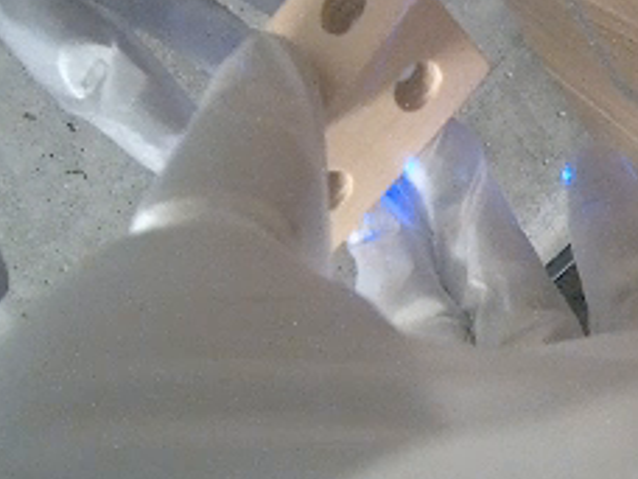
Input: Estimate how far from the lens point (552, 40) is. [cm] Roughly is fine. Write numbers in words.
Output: Fifty-five centimetres
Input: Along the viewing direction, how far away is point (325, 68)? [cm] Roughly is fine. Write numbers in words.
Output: Thirteen centimetres
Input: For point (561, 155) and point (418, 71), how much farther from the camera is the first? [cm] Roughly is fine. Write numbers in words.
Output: Sixty-two centimetres
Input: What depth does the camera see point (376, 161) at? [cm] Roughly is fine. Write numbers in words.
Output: Fourteen centimetres
